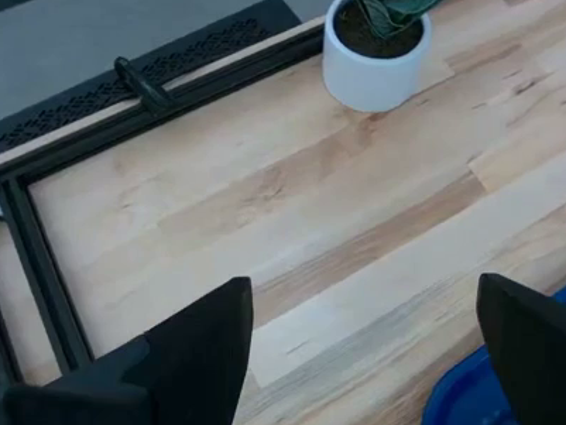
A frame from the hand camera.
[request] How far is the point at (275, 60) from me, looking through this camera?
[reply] 19.0 inches
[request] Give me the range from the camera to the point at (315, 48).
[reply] 19.3 inches
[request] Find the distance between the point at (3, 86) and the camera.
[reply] 60.8 inches
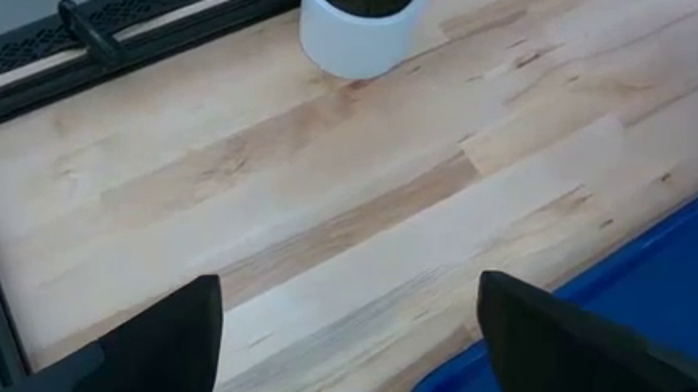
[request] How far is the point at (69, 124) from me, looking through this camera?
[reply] 16.3 inches
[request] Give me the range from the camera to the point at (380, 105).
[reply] 18.4 inches
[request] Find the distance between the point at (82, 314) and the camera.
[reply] 14.2 inches
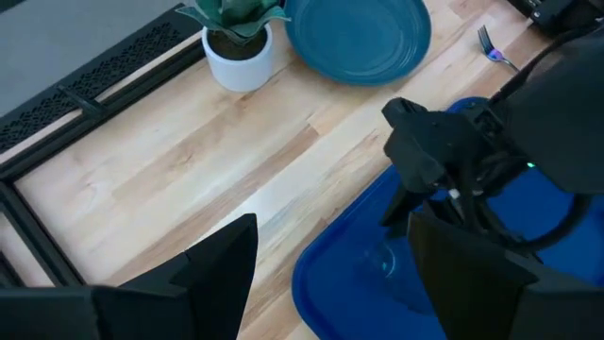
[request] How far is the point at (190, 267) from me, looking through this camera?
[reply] 2.6 inches
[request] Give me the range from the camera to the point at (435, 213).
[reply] 9.5 inches
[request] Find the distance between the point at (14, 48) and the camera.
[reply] 53.0 inches
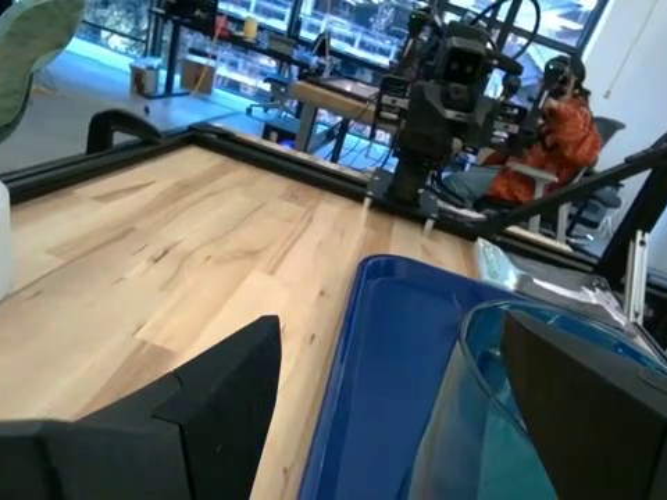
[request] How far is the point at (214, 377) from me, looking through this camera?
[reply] 2.8 inches
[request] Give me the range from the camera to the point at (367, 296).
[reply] 18.5 inches
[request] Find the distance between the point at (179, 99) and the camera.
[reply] 164.8 inches
